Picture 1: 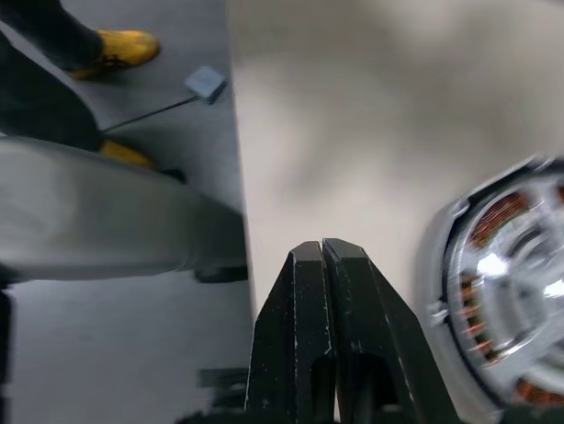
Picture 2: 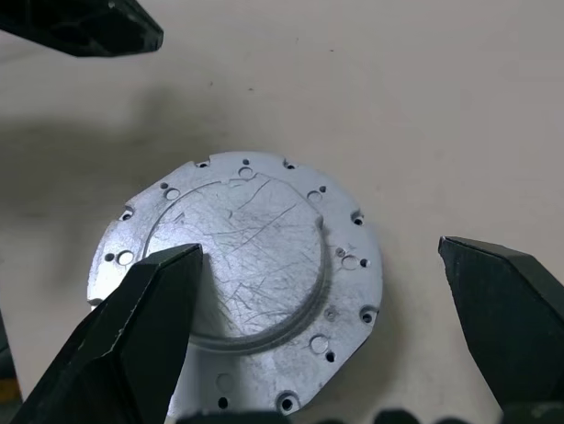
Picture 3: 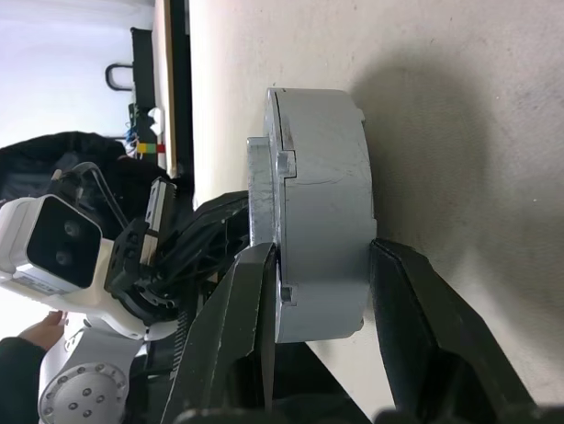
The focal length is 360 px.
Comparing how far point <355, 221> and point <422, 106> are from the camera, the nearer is point <355, 221>.
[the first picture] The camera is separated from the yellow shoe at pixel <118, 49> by 87.3 cm.
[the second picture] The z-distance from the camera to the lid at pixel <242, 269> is 10.1 cm.
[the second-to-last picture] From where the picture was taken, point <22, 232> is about 15.8 cm away.
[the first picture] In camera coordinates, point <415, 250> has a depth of 14.1 cm.
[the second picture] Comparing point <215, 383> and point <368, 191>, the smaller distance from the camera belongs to point <215, 383>.
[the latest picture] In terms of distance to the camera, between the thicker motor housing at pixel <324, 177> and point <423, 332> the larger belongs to the thicker motor housing at pixel <324, 177>.
